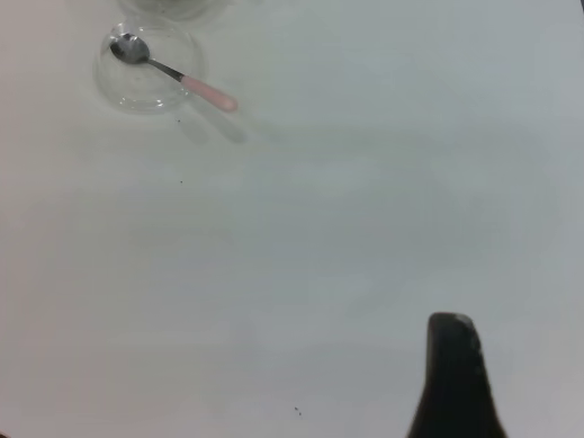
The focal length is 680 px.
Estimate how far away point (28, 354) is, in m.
0.45
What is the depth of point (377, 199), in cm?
51.0
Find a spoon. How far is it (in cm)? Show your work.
Position in the image: (127, 46)
Edge pixels: (113, 40), (237, 102)
Size in the image = sqrt((237 - 113)^2 + (102 - 40)^2) = 139 px
Real size ≈ 11.8 cm
Distance from the camera = focal length * real size / size in the image = 680 * 11.8 / 139 = 57.7 cm
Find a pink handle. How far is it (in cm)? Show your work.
Position in the image: (213, 95)
Edge pixels: (181, 79), (236, 108)
Size in the image = sqrt((236 - 181)^2 + (108 - 79)^2) = 62 px
Real size ≈ 5.1 cm
Distance from the camera = focal length * real size / size in the image = 680 * 5.1 / 62 = 55.9 cm
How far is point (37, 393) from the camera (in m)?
0.44
